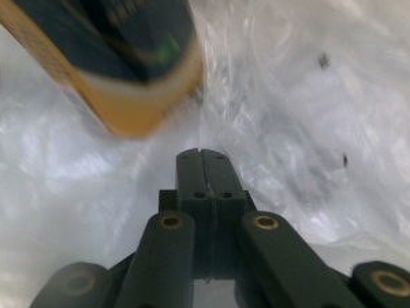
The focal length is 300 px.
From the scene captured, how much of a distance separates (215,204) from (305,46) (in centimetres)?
11.0

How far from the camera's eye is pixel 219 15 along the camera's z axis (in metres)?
0.16

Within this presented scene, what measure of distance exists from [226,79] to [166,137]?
42 millimetres

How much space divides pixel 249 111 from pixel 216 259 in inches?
3.07

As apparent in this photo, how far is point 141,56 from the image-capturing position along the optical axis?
8.6cm

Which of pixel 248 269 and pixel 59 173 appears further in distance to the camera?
pixel 59 173

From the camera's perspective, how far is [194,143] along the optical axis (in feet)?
0.44

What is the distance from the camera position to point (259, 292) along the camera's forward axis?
66mm

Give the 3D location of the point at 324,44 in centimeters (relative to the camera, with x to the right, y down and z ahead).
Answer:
(5.8, -5.4, 15.3)

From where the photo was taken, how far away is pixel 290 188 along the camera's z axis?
124 millimetres

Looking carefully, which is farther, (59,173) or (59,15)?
(59,173)

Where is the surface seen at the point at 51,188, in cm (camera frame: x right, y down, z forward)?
(-6.8, 1.5, 12.4)

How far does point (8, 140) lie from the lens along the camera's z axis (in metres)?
0.14

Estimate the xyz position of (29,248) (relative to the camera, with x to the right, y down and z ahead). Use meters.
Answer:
(-0.071, 0.038, 0.112)

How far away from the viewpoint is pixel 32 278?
0.343 feet

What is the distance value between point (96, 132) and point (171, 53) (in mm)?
57

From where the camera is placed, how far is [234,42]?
6.16 inches

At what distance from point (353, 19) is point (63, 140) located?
152mm

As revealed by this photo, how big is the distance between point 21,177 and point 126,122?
70 mm

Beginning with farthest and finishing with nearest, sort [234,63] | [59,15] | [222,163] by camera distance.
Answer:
[234,63] → [222,163] → [59,15]

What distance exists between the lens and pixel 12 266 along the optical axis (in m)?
0.11

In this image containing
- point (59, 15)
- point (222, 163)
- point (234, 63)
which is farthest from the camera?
point (234, 63)

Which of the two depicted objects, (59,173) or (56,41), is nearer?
(56,41)
